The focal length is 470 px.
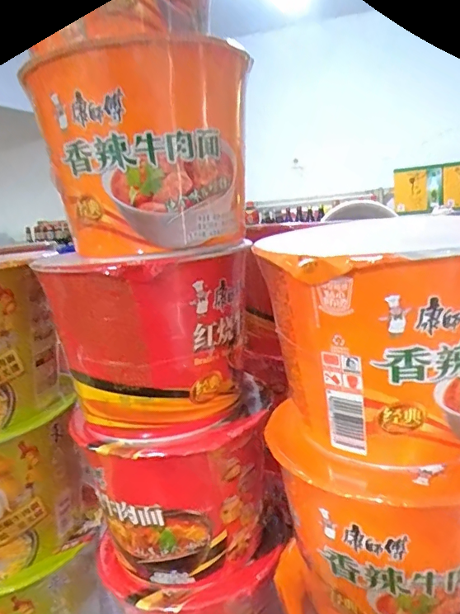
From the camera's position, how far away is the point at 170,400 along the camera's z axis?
26.3cm

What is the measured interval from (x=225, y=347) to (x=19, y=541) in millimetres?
199

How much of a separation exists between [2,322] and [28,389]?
0.172 ft

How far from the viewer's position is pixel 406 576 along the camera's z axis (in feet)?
0.710

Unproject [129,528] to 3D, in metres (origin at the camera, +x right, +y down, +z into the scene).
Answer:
(-0.061, 0.135, 0.285)

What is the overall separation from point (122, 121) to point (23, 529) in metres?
0.270

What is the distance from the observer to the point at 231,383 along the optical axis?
285mm

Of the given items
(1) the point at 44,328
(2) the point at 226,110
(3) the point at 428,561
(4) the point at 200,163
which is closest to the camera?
(3) the point at 428,561

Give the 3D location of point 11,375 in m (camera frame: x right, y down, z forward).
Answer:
(-0.141, 0.044, 0.302)

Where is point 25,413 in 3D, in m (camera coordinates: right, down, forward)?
(-0.137, 0.071, 0.314)

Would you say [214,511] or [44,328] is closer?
[214,511]

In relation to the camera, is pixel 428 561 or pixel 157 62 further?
pixel 157 62

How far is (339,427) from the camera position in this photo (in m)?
0.227

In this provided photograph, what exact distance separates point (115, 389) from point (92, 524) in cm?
16.6

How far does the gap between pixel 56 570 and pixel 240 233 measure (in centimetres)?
26.3

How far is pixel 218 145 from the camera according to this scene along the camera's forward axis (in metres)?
0.253

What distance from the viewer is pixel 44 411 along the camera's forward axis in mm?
322

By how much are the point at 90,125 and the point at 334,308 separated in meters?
0.155

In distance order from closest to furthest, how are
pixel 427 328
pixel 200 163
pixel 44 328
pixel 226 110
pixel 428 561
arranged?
pixel 427 328 → pixel 428 561 → pixel 200 163 → pixel 226 110 → pixel 44 328

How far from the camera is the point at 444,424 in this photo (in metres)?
0.208

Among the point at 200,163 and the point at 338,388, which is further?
the point at 200,163

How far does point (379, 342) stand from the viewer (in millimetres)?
198

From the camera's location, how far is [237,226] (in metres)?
0.286
